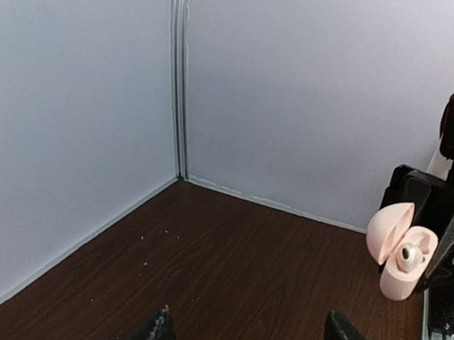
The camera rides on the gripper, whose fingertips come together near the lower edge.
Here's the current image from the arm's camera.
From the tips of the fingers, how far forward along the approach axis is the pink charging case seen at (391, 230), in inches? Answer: Around 2 inches forward.
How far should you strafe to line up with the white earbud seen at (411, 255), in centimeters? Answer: Approximately 8 centimeters to the right.
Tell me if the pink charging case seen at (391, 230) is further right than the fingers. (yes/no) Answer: yes
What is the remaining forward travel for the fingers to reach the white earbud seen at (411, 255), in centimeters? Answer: Roughly 4 centimeters.
